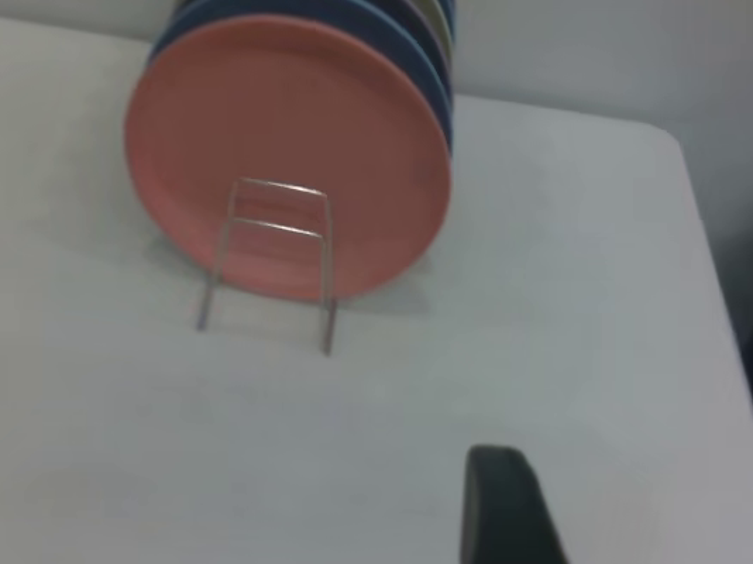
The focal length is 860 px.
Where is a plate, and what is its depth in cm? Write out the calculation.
Pixel: (279, 97)
Edges: (129, 114), (449, 187)
Size in the image = sqrt((449 - 129)**2 + (187 - 114)**2) = 328 px
Physical size ~ 19.3 cm
Depth = focal length * physical size / size in the image = 860 * 19.3 / 328 = 50.6 cm
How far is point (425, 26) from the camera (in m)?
0.51
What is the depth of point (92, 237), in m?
0.61
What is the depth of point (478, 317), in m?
0.60
